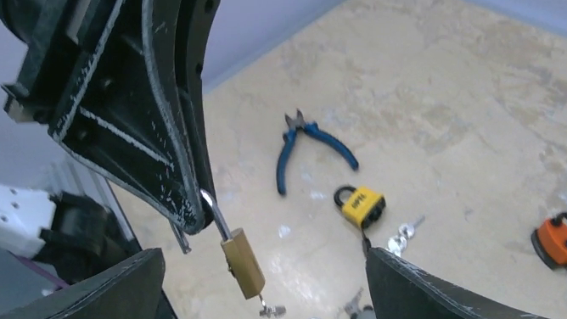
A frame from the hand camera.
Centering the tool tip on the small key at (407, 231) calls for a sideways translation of 18cm to the right.
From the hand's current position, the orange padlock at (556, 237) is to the right.
